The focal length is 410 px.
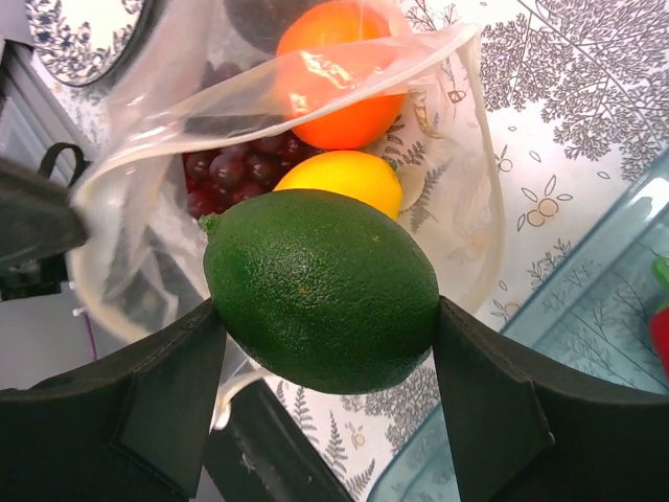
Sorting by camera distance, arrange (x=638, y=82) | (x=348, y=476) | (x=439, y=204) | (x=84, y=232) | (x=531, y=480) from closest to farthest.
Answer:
(x=531, y=480), (x=84, y=232), (x=638, y=82), (x=439, y=204), (x=348, y=476)

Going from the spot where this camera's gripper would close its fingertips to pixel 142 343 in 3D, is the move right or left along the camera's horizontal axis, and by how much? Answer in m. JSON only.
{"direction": "left", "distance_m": 0.045}

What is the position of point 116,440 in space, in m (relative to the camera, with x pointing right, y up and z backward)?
(-0.038, -0.032, -0.070)

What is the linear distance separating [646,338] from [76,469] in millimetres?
231

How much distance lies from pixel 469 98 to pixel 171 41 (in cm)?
26.5

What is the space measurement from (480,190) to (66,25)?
17.72 inches

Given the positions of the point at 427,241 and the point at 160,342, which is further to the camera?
the point at 427,241

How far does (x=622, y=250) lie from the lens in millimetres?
198

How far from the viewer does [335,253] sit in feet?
0.378

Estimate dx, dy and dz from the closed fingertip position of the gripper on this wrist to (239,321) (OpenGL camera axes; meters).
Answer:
(-0.027, 0.000, 0.028)

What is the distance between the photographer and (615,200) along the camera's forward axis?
0.198 meters

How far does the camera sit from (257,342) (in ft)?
0.397

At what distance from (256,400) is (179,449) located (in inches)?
9.65

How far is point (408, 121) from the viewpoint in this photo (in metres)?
0.249

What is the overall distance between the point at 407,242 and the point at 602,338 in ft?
0.466

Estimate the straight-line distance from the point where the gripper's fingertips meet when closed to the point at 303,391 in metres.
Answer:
0.178

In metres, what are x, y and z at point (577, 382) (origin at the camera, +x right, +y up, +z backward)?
(0.045, -0.023, -0.075)

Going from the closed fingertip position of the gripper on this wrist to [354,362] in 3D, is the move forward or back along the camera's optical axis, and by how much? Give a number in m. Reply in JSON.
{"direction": "back", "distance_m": 0.031}

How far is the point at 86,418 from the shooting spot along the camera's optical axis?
0.062 m

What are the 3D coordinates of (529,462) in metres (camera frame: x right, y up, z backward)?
(0.035, -0.037, -0.073)

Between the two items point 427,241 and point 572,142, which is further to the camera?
point 427,241

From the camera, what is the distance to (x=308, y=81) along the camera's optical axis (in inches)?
7.71

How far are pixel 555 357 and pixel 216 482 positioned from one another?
1.006 feet

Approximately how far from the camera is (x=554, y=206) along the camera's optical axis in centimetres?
21.1

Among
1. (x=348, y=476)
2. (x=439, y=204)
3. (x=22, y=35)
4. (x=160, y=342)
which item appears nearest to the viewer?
(x=160, y=342)

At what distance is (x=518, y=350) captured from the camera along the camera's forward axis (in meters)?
0.094

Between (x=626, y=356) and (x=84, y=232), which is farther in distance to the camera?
(x=626, y=356)
